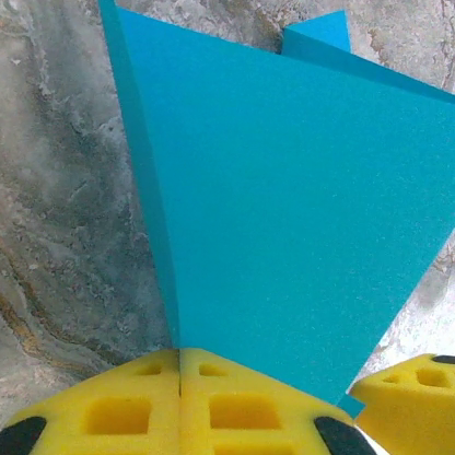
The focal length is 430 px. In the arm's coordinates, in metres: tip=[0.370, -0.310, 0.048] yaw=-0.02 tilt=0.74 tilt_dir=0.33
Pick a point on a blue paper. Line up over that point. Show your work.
Blue paper: at (305, 184)
Spot straight below the gripper: (106, 326)
Error right in the image ≈ 0.030 m
Error up in the image ≈ 0.040 m
Image right, in the arm's axes = (cos(yaw), sin(yaw)) = (cos(-0.02), sin(-0.02)) = (1.000, -0.020)
Image up, in the arm's axes = (-sin(yaw), cos(yaw)) = (0.020, 1.000)
Move = error right * image right + error up * image up = 0.030 * (1.000, -0.020) + 0.040 * (0.020, 1.000) = (0.031, 0.039) m
New position = tip + move = (0.370, -0.310) + (0.031, 0.039) = (0.401, -0.271) m
Length of the move = sqrt(0.031^2 + 0.039^2) = 0.050 m
Lined up before the move (within 0.02 m)? 0.050 >= 0.02, so no
